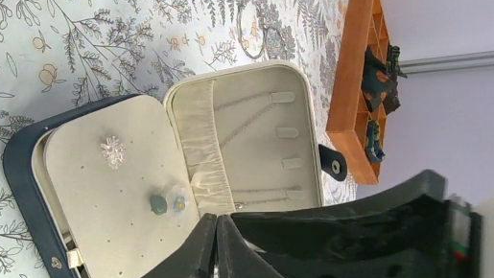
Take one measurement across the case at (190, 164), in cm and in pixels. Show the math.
Actual size: about 20.1 cm
Edges: (27, 223), (312, 121)
Size in pixels = sqrt((312 - 27)^2 + (223 - 121)^2) = 303 px
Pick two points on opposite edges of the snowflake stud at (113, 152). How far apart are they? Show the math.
Actual size: about 1.8 cm
Edges: (106, 139), (121, 164)
Size in pixels = sqrt((121 - 106)^2 + (164 - 139)^2) = 29 px
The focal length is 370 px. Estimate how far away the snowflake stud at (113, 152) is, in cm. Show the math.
Distance from the camera = focal length * actual size / size in pixels = 370 * 1.8 / 29 = 23.0 cm
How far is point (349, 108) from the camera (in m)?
0.664
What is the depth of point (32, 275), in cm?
23.0
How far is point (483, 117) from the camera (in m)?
0.850
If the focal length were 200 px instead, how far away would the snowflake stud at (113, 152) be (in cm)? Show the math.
Distance from the camera = focal length * actual size / size in pixels = 200 * 1.8 / 29 = 12.4 cm
